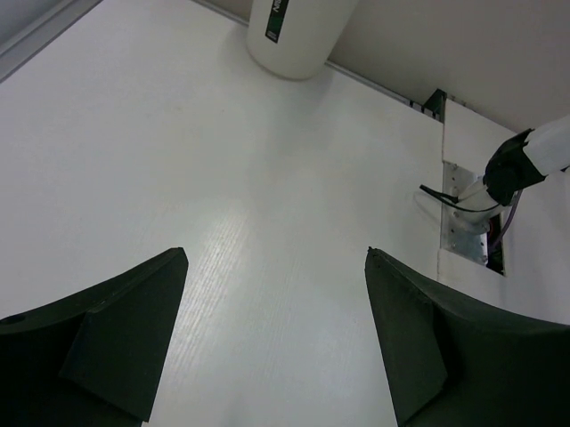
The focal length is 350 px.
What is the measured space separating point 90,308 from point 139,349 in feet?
0.093

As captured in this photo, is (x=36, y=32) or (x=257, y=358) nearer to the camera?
(x=257, y=358)

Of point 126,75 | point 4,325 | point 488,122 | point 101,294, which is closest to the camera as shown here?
point 4,325

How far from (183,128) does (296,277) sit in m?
0.283

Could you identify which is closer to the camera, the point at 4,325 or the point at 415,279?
the point at 4,325

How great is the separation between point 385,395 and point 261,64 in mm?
572

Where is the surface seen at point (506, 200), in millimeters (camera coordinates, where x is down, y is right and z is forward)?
(-21, 340, 540)

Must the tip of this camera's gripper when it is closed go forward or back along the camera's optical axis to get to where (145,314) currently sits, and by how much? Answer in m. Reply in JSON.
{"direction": "back", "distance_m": 0.040}

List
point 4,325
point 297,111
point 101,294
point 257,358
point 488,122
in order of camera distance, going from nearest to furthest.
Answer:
1. point 4,325
2. point 101,294
3. point 257,358
4. point 297,111
5. point 488,122

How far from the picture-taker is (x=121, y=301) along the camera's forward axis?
9.4cm

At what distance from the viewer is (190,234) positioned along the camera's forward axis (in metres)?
0.456

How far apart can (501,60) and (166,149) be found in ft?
2.255

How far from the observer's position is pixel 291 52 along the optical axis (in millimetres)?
606

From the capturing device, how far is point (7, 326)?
0.069 metres

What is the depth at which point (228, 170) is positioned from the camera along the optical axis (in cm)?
52.2

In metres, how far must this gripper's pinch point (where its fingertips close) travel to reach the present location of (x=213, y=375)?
0.297

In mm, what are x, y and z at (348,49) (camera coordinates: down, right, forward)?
(-369, 135, 778)

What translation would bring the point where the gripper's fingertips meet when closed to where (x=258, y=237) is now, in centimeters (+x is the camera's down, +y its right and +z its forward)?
(1.4, -3.4, 33.6)

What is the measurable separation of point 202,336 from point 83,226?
196 millimetres

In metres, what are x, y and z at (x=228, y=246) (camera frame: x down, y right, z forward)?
(0.044, -0.080, 0.464)

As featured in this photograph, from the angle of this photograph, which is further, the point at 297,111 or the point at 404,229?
the point at 297,111

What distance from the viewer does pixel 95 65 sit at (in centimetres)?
53.8

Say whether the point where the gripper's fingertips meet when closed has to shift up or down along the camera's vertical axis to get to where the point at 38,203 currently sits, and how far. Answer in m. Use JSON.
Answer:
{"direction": "up", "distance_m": 0.031}

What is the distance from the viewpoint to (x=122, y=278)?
4.18 inches

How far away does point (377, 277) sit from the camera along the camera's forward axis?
13.2 centimetres

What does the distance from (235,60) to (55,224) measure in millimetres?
416

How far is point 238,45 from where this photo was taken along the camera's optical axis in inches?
26.14
